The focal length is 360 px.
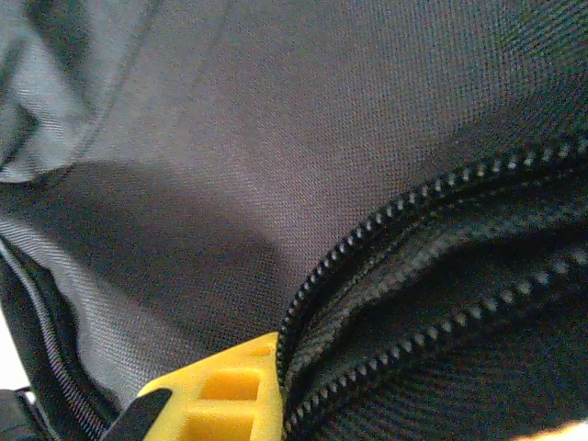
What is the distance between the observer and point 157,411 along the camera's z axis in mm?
57

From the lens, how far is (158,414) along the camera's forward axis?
57mm

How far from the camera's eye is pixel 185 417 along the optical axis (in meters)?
0.06

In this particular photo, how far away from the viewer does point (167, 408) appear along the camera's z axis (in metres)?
0.06
